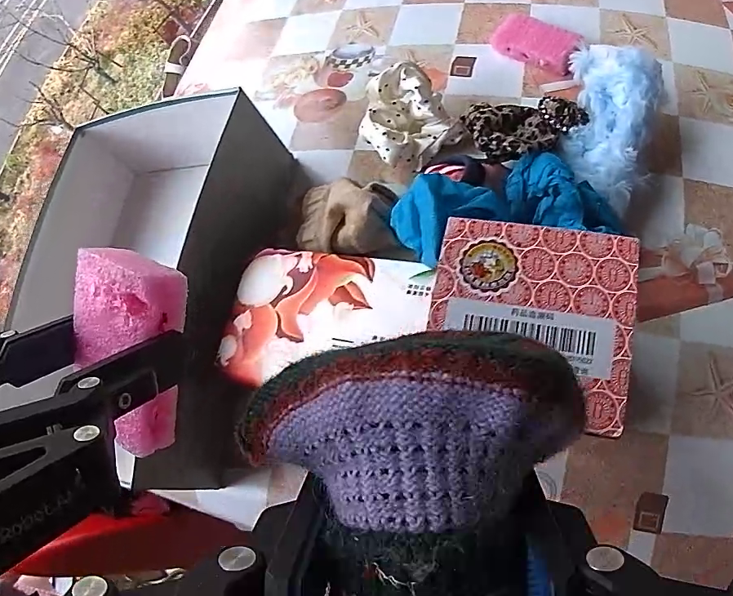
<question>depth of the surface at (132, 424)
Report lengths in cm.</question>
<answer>16.7 cm.</answer>
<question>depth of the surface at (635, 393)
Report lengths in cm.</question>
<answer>28.5 cm.</answer>
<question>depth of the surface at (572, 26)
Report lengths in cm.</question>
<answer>38.8 cm.</answer>
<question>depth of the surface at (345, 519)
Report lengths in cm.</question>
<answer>8.3 cm.</answer>
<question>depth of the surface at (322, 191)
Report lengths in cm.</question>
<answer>36.5 cm.</answer>
